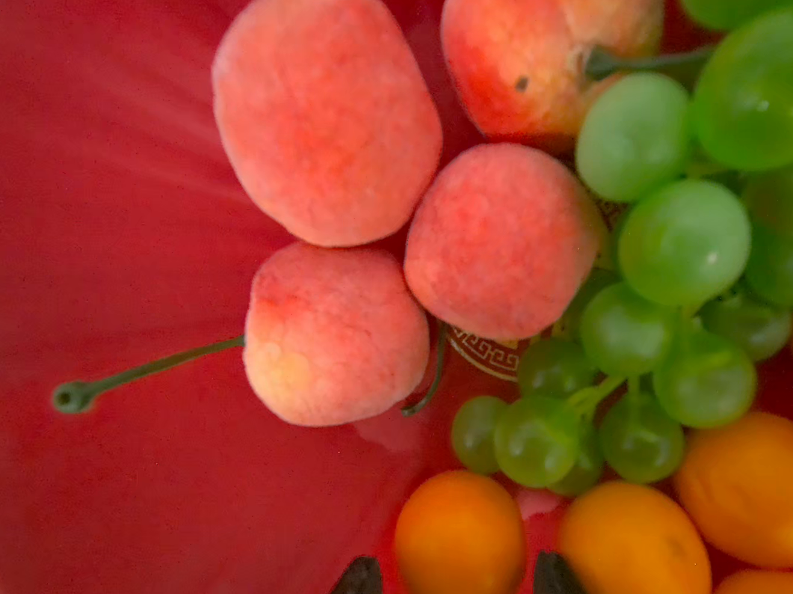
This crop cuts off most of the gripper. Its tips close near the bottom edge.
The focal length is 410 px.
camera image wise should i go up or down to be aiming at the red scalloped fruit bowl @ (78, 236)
up
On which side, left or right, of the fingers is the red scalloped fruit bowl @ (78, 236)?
left
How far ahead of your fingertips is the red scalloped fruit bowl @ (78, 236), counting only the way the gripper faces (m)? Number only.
0.029
